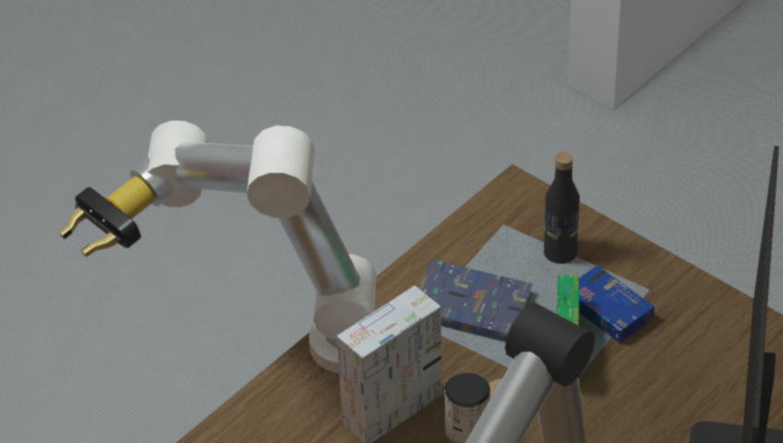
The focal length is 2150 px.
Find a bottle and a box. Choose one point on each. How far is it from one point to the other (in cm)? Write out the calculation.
Bottle: pixel (561, 213), depth ≈ 374.9 cm
Box: pixel (612, 305), depth ≈ 371.5 cm
Difference in the image plane ≈ 18.0 cm
Depth difference = 374.9 - 371.5 = 3.4 cm
Straight-line distance = √(difference in the image plane² + depth difference²) = √(18.0² + 3.4²) = 18.3 cm
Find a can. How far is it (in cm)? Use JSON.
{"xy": [464, 404], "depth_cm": 346.3}
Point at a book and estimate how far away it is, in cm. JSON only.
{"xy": [475, 299], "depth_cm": 374.7}
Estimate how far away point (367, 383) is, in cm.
344.5
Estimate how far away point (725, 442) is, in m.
3.520
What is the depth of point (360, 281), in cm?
358.9
